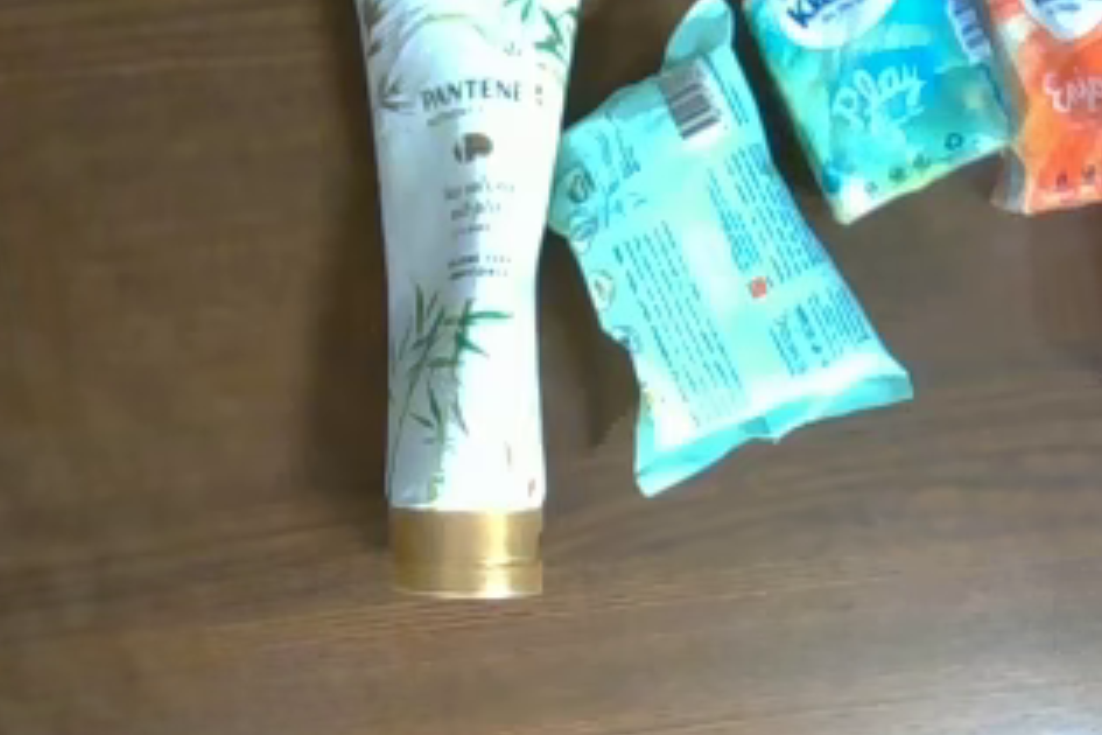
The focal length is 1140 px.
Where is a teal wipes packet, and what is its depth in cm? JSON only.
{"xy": [729, 309], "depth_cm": 32.8}
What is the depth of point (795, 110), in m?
0.325
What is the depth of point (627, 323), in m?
0.335
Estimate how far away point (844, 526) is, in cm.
37.8
